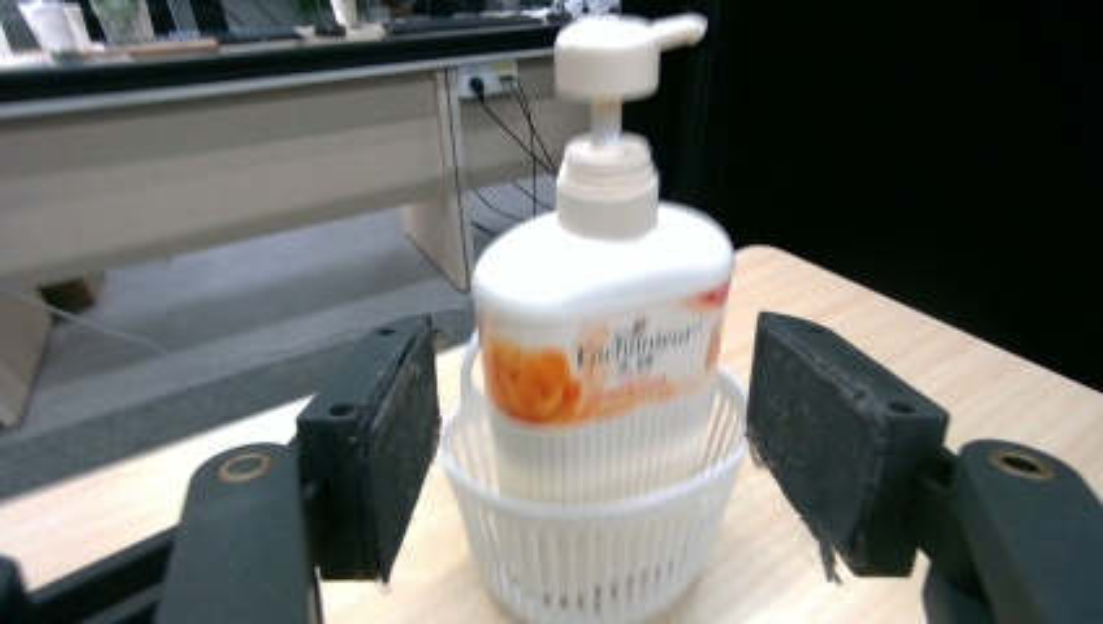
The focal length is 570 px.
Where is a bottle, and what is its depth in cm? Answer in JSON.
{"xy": [599, 282], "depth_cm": 18.1}
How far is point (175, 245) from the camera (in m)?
1.382
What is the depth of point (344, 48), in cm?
90.2
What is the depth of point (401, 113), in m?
1.500
